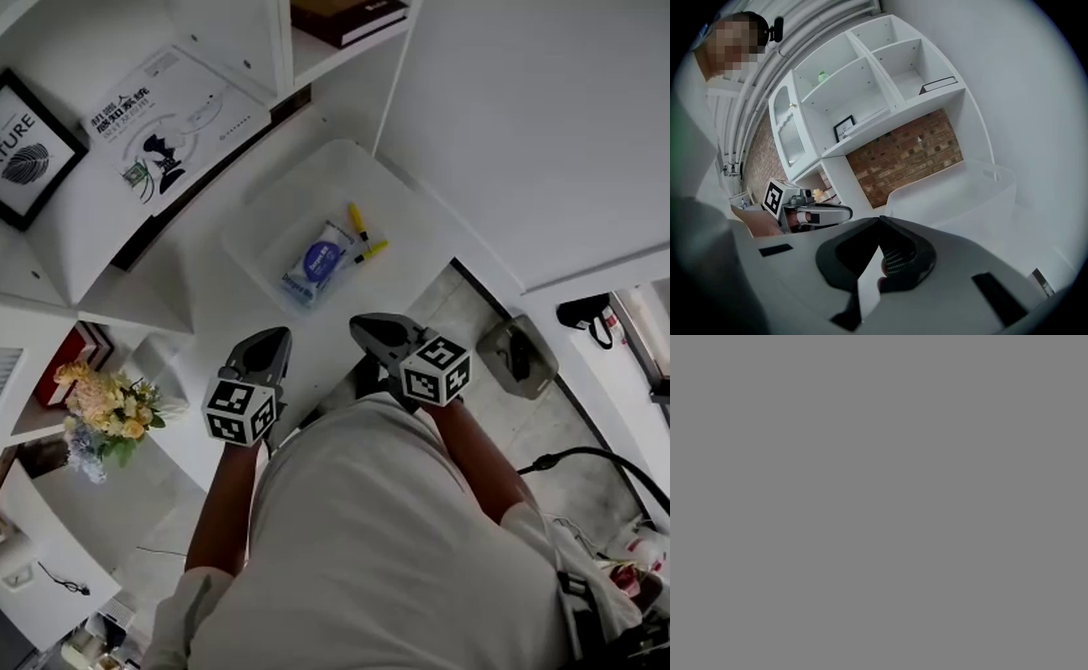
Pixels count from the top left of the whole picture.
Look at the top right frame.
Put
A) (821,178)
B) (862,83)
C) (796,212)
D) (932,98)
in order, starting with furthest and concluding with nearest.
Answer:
(821,178)
(862,83)
(932,98)
(796,212)

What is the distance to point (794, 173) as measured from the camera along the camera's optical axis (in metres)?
0.435

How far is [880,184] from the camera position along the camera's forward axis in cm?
71.2

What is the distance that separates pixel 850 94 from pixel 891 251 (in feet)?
2.354

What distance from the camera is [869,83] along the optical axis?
0.487 m

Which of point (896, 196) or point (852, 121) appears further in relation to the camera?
point (852, 121)

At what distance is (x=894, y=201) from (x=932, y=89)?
1.533 ft

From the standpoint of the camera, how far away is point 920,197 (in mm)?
420

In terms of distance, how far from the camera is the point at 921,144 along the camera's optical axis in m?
0.612

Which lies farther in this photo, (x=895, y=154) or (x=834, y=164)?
(x=895, y=154)

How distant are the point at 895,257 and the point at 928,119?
0.712m

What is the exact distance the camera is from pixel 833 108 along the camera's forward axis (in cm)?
56.6

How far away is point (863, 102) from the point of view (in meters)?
0.555

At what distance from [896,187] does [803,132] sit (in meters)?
0.650

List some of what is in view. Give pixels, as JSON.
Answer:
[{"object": "box", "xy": [964, 190]}]

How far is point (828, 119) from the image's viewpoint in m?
0.590

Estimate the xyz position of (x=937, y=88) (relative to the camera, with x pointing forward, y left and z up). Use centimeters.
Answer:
(28.3, -21.8, 30.5)

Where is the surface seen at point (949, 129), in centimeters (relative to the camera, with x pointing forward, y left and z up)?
(55.9, -47.0, 26.2)
